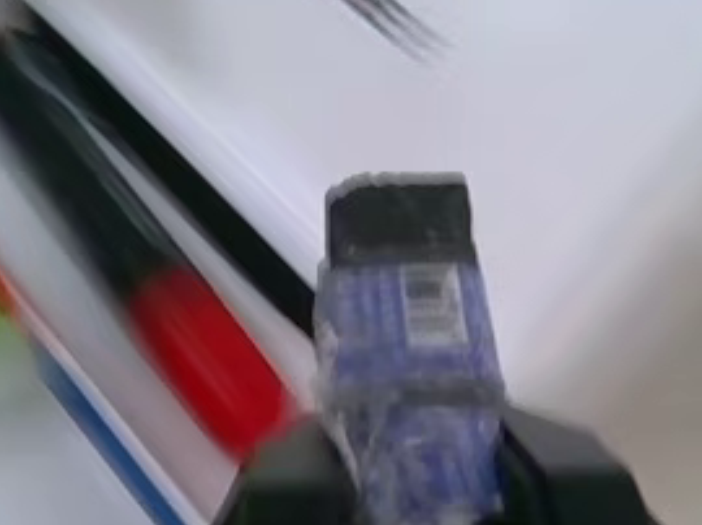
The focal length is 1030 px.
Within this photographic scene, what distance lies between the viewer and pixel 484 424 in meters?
0.090

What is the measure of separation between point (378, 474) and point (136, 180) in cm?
15.5

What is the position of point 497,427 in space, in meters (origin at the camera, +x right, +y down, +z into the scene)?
(0.013, 0.015, 0.090)

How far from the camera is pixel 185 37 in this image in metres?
0.235

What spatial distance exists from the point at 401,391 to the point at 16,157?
160 millimetres

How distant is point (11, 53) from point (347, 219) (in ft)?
0.526

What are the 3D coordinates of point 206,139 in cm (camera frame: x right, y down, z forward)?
(-3.2, -2.7, 23.0)

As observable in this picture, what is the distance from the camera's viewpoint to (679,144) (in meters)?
0.182

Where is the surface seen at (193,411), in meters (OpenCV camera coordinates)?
(-0.030, 0.029, 0.195)

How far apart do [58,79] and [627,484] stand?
19.5 centimetres

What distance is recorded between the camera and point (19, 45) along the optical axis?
248 mm

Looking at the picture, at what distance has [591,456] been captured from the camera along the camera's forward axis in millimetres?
83

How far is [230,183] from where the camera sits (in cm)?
22.4

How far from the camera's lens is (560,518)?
2.86 inches

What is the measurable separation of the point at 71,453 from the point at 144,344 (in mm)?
26

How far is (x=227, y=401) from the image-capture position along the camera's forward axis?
7.54 inches

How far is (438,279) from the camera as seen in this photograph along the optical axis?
0.105 m

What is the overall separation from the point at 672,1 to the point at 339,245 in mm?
99
